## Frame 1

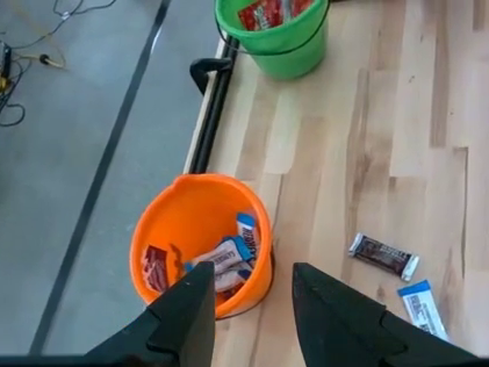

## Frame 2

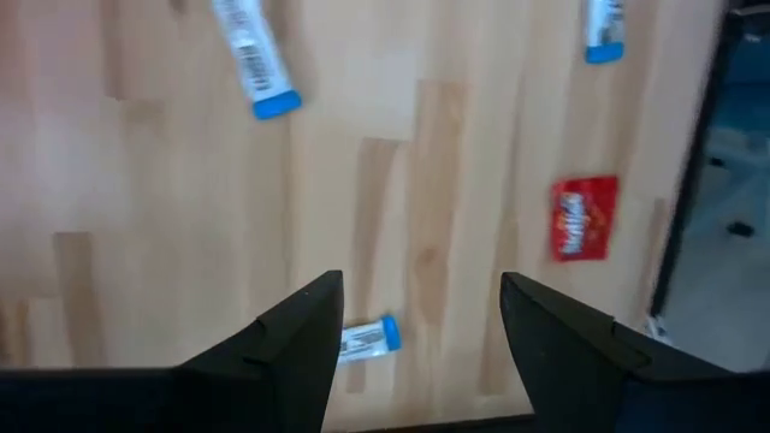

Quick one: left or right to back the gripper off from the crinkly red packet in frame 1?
right

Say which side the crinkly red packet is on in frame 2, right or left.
right

